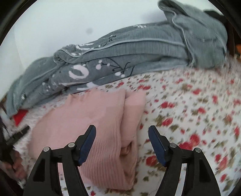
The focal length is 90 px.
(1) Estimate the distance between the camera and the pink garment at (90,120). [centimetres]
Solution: 19.3
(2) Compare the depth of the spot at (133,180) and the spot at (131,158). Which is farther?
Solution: spot at (131,158)
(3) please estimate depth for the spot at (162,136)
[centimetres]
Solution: 8.4
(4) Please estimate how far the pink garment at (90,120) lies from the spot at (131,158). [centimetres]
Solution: 12.0
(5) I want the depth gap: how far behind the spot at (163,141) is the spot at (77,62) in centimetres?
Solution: 26.6
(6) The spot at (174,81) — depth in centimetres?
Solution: 24.3
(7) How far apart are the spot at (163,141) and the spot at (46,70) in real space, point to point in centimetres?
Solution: 60.0
